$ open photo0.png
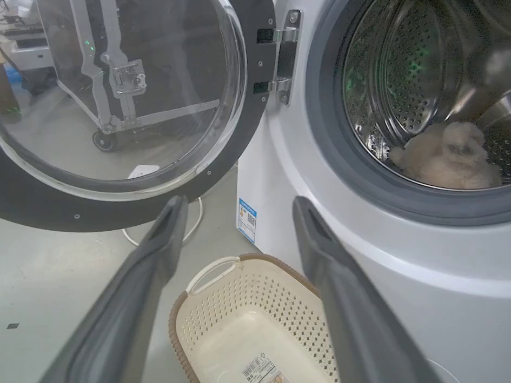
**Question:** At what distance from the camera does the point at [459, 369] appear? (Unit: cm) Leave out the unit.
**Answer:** 37

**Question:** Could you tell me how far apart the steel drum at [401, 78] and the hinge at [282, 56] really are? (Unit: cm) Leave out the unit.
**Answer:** 40

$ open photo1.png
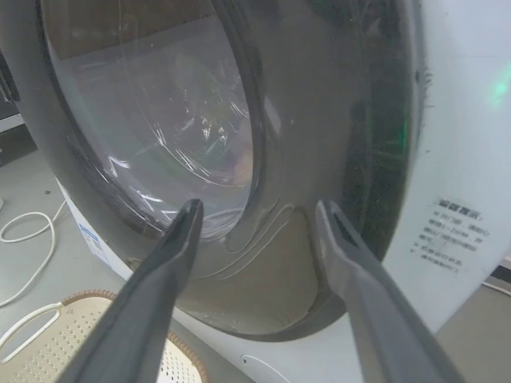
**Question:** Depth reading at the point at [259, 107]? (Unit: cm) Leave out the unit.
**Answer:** 15

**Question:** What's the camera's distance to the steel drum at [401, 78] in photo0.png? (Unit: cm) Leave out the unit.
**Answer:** 66

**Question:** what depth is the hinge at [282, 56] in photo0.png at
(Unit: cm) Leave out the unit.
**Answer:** 42

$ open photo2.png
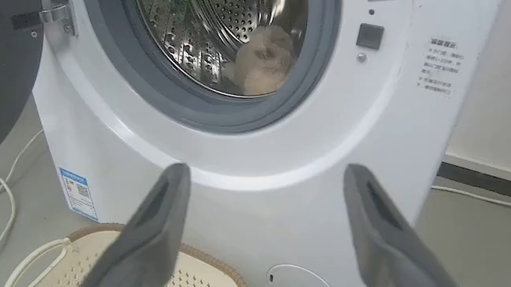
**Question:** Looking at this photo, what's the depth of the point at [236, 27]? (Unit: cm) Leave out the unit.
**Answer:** 86

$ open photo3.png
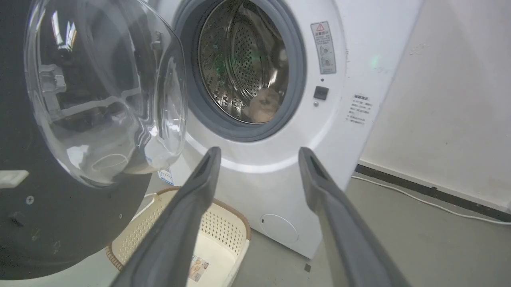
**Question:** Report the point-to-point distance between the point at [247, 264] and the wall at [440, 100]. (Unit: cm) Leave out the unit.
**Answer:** 85

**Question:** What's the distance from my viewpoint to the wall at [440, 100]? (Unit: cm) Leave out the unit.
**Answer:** 66

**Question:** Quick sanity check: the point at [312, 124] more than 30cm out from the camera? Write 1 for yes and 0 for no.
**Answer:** 1

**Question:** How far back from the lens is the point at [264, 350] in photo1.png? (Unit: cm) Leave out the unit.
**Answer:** 39

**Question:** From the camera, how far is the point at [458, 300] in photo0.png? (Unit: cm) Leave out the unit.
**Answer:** 34

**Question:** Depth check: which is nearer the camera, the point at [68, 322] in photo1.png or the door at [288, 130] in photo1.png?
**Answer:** door at [288, 130] in photo1.png

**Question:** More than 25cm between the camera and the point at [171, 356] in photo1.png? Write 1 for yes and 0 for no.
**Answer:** 1

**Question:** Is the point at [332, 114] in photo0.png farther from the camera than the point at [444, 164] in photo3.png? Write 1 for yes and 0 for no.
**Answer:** 0

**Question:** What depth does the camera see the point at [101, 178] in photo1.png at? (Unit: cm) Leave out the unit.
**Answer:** 39

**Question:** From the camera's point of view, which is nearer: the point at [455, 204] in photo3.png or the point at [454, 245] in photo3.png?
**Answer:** point at [454, 245] in photo3.png

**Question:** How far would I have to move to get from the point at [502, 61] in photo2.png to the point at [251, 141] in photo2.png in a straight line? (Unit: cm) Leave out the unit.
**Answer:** 61

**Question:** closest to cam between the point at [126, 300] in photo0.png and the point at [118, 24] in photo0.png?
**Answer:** point at [126, 300] in photo0.png

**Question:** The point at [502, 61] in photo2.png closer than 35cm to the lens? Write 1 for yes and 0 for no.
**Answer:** 0

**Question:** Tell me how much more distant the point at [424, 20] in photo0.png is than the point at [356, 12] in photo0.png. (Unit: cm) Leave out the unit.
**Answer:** 23

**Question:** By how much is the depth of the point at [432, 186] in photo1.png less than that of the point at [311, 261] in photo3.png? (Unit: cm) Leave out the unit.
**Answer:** 41

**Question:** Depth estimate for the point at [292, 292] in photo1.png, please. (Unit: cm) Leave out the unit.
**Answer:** 20

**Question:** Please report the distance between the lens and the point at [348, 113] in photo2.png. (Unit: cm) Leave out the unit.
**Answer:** 42

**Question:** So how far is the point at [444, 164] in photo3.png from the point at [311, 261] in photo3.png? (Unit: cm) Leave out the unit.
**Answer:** 66

